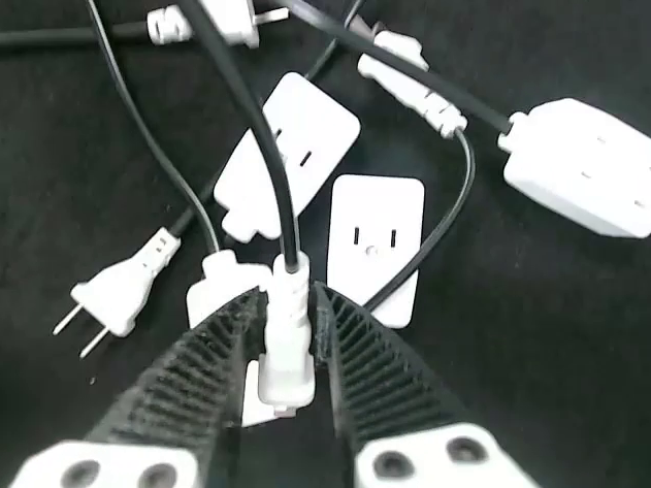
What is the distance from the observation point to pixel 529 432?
169mm

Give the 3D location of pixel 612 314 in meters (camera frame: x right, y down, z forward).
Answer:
(0.101, 0.025, 0.167)

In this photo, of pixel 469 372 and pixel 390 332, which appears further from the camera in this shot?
pixel 469 372

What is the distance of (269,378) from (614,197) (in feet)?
0.381

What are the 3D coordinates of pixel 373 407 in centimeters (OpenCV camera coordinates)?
(0.9, 3.1, 9.0)

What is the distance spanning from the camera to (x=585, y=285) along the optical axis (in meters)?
0.167

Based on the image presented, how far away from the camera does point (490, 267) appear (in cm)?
16.8

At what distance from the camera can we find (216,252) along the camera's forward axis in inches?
6.49

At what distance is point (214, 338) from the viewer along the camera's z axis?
0.356 ft

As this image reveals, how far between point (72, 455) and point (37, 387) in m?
0.123

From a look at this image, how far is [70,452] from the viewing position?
2.96 inches

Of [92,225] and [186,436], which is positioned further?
[92,225]

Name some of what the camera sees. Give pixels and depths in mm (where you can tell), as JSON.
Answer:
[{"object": "black cord", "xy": [265, 153]}, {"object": "white socket", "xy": [214, 292], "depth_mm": 156}, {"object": "loose plug", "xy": [114, 297], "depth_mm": 164}, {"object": "big socket", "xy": [583, 168], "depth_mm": 145}, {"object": "black table", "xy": [573, 359], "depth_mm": 168}, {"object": "held plug", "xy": [285, 354], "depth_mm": 125}]

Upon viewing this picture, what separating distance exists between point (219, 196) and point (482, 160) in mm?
93

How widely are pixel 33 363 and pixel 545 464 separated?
0.625 ft

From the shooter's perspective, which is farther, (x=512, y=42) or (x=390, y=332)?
(x=512, y=42)

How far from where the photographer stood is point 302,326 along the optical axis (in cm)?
12.6

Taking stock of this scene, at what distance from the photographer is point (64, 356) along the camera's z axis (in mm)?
175
